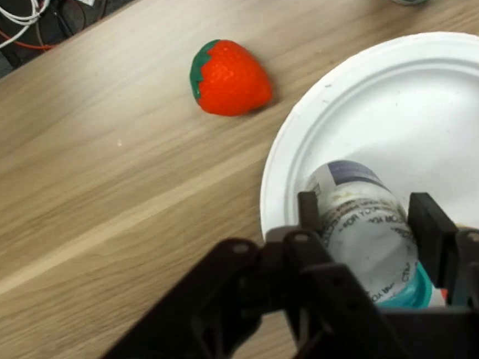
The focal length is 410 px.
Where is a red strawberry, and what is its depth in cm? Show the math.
Position in the image: (235, 80)
Edge pixels: (207, 42), (246, 113)
Size in pixels = √((246 - 207)² + (113 - 42)²) = 81 px
True size ≈ 4.6 cm
Distance from the camera = focal length × true size / size in pixels = 410 × 4.6 / 81 = 23.3 cm
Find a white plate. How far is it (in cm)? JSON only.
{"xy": [461, 138], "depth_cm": 27.6}
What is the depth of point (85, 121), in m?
0.277
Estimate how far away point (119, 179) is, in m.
0.286
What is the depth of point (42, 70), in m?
0.269
